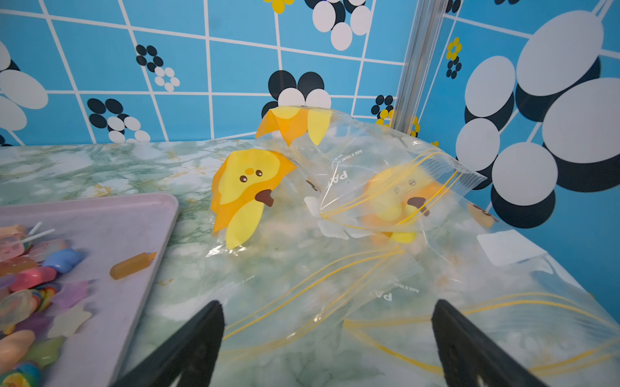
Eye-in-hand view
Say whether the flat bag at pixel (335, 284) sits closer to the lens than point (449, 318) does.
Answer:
no
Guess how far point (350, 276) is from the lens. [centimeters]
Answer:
Roughly 21.3 centimeters.
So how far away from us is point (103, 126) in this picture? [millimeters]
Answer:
The depth is 366 millimeters.
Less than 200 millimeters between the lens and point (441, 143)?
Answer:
no
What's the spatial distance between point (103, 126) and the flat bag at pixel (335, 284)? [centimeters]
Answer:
Looks like 45.5 centimeters.
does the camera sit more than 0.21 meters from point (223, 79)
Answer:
yes
